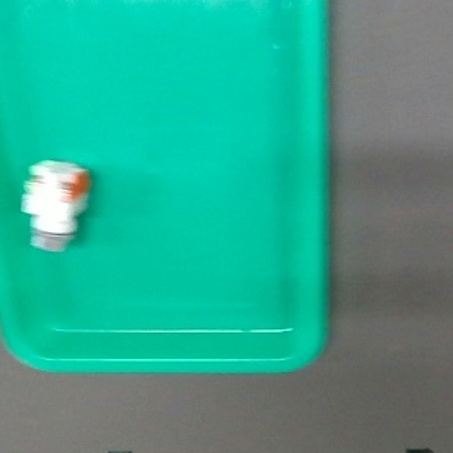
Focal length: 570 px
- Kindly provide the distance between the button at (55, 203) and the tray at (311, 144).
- About 19 cm apart.
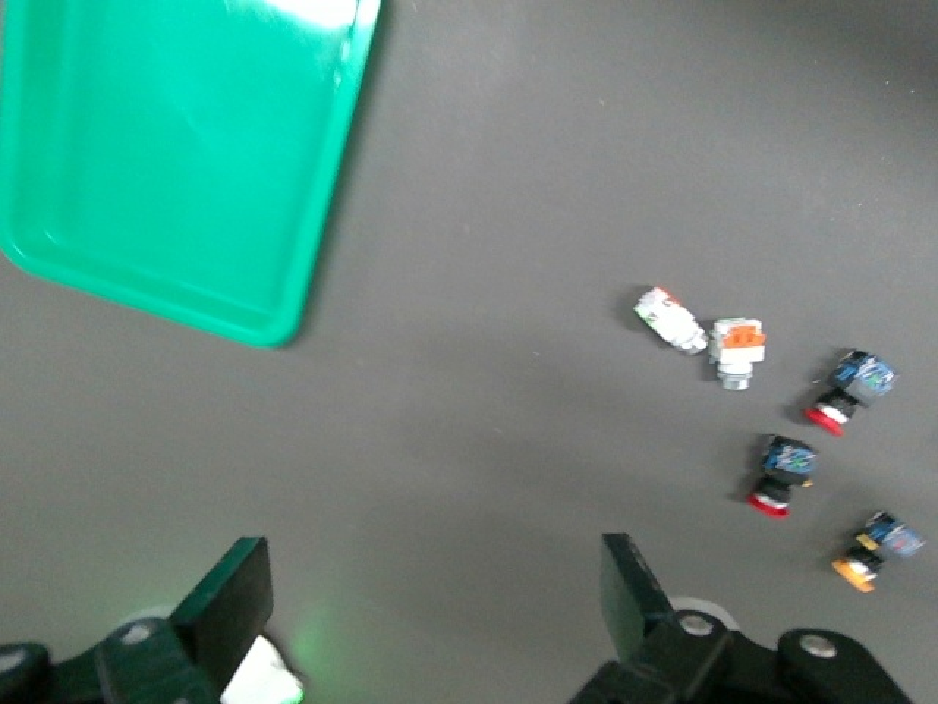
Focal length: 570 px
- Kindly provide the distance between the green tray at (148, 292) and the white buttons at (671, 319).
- About 46 cm apart.
